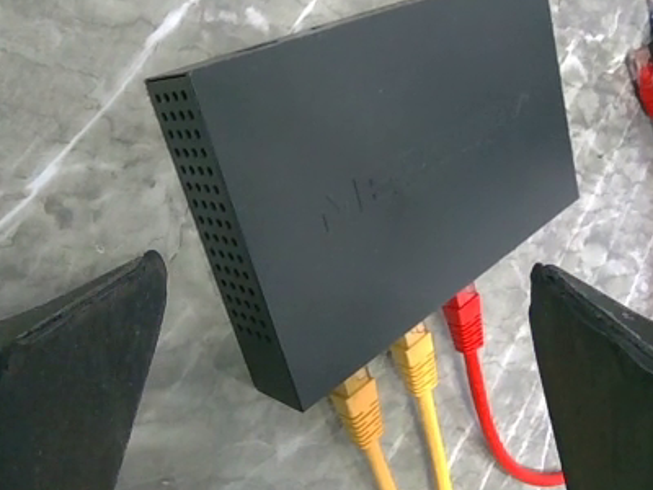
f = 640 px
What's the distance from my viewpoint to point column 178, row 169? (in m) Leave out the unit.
0.177
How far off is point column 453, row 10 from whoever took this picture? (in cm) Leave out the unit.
20.6
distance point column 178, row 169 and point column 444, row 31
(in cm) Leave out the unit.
9.7
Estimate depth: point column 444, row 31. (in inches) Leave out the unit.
8.1
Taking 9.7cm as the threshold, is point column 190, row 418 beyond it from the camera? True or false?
true
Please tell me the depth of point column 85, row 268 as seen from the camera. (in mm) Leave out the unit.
168
